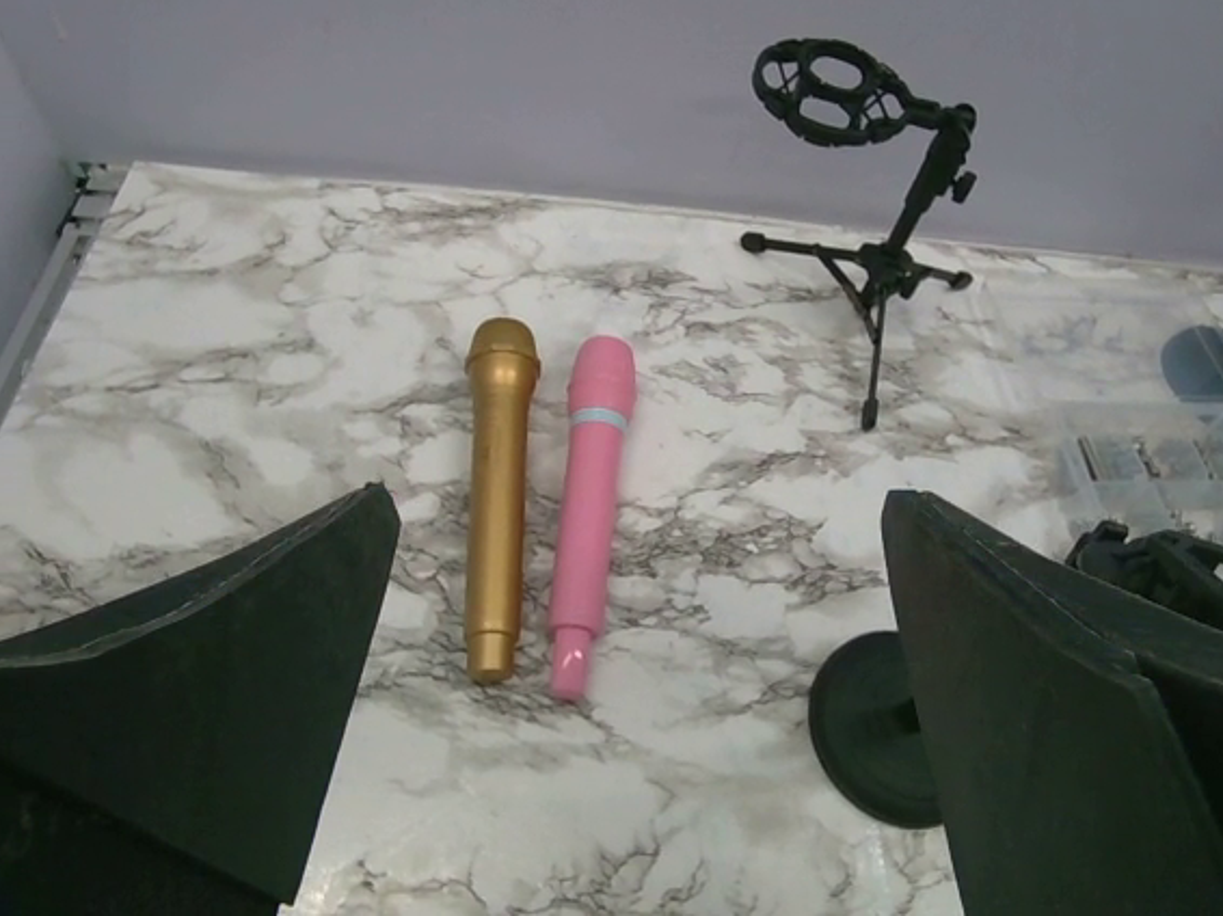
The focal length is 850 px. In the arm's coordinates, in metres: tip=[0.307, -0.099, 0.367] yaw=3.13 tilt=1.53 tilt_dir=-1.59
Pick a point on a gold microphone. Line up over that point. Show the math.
Gold microphone: pixel (504, 364)
Going straight down, the gripper lands at: (533, 860)
Gap right in the picture ~ -0.049 m
Gap up in the picture ~ 0.274 m
Picture right, in the arm's axes = (cos(yaw), sin(yaw)) = (cos(3.13), sin(3.13)) = (-1.000, 0.012)
Picture up, in the arm's axes = (-sin(yaw), cos(yaw)) = (-0.012, -1.000)
Move = gap right * picture right + gap up * picture up = -0.049 * (-1.000, 0.012) + 0.274 * (-0.012, -1.000) = (0.046, -0.275) m
Target = tip + move = (0.307, -0.099) + (0.046, -0.275) = (0.353, -0.374) m
Distance to move = sqrt(0.046**2 + (-0.275)**2) = 0.279 m
Lined up already (within 0.02 m)? 0.279 >= 0.02, so no
